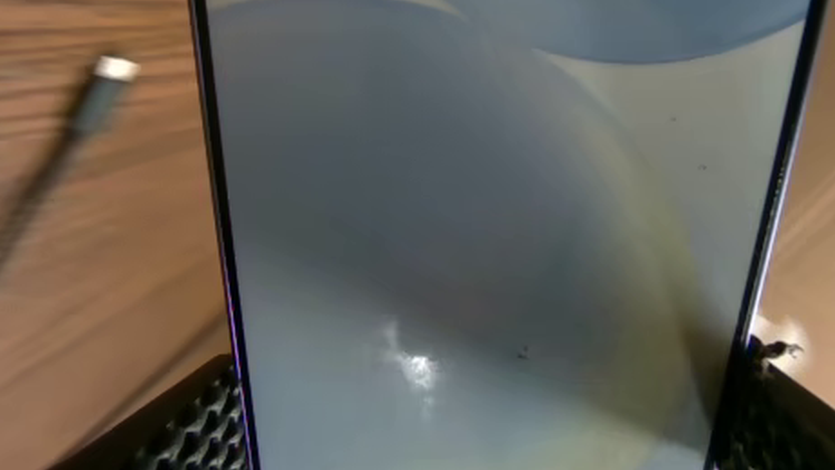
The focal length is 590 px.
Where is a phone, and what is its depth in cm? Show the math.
Position in the image: (505, 31)
Edges: (212, 177), (785, 177)
Apparent size = 785 - 212 = 573 px
True size ≈ 7.4 cm
Depth = focal length × true size / apparent size = 590 × 7.4 / 573 = 7.6 cm
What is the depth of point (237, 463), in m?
0.087
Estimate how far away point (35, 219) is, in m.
0.202
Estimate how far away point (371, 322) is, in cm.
8.4
